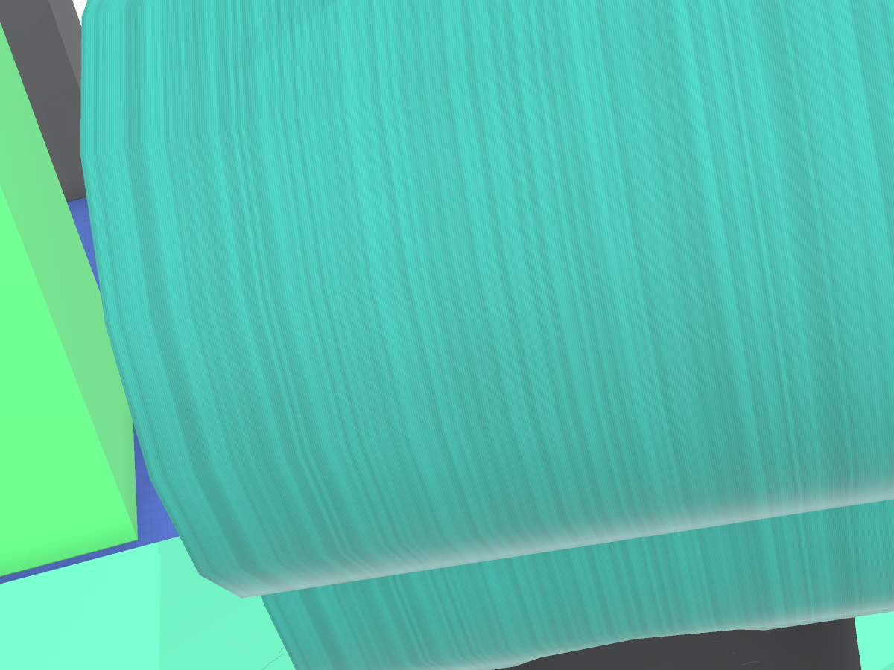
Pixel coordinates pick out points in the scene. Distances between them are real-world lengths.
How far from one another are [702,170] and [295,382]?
60mm

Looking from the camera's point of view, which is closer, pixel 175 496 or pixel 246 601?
pixel 175 496

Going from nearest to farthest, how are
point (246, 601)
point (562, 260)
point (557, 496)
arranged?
point (562, 260)
point (557, 496)
point (246, 601)

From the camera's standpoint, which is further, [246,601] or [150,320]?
[246,601]

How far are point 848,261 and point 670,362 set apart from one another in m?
0.03

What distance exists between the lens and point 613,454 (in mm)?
281

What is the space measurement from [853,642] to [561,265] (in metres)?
0.15

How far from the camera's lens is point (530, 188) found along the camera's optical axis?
266 millimetres

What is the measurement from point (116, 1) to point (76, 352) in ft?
5.69

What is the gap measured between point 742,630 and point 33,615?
0.33 metres

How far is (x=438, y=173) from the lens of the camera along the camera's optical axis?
0.27 metres

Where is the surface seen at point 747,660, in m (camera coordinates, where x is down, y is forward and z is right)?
(0.056, 0.361, 0.052)

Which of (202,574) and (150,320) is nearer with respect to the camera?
(150,320)

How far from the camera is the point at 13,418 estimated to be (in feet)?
6.44

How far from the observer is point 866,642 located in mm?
552

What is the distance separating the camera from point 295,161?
0.889 feet

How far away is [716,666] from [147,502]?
1.79 metres

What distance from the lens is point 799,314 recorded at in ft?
0.88

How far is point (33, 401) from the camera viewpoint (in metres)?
1.96

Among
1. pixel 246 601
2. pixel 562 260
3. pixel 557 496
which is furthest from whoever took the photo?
pixel 246 601

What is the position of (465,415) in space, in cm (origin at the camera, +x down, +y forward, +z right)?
(1.1, 27.5, 0.2)

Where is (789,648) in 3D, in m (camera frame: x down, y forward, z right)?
(0.055, 0.368, 0.060)

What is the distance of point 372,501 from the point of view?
11.31 inches
